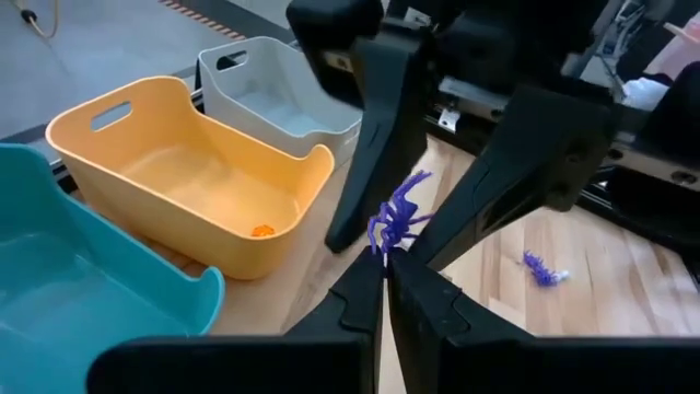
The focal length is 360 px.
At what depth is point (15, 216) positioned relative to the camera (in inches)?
10.21

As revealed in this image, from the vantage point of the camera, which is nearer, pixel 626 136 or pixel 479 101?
pixel 626 136

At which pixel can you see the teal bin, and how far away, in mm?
[66,273], 264 mm

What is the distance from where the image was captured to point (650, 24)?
338.6cm

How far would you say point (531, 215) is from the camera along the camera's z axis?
51.8cm

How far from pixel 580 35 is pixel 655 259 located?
22.80 inches

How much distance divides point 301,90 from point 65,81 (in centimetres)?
187.7

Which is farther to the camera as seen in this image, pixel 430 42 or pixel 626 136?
pixel 430 42

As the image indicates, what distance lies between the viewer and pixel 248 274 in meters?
0.292

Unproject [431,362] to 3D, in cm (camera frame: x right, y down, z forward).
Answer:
(1.4, 3.0, 6.5)

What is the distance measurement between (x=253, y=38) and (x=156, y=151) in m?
0.206

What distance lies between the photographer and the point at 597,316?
1.342ft

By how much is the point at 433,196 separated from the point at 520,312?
0.176m

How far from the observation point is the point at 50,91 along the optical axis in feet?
5.424

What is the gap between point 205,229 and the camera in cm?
25.2

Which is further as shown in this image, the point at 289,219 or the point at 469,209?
the point at 289,219

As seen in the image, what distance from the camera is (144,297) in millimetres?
265

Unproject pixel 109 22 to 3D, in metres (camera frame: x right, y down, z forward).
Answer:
(-1.561, -1.144, 2.251)

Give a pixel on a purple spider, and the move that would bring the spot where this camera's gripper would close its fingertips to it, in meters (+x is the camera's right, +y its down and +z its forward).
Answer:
[396,217], offset (0.004, -0.014, 0.004)

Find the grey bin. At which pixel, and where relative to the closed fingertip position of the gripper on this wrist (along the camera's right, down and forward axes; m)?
[273,93], offset (-0.127, -0.177, 0.412)

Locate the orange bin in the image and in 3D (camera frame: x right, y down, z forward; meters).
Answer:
[175,164], at (-0.187, -0.038, 0.372)
